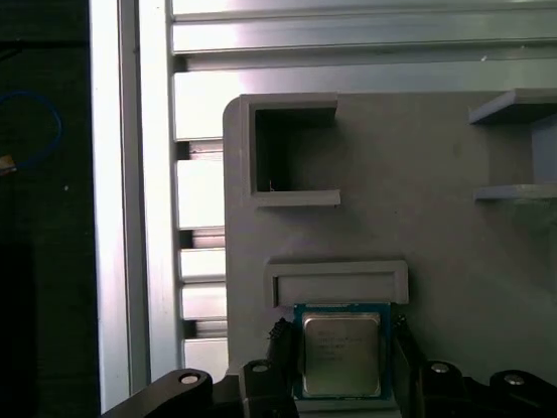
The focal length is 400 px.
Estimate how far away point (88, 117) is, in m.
1.048
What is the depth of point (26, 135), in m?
1.042
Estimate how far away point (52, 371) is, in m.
1.019
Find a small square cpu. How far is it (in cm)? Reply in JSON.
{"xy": [345, 337], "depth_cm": 14.5}
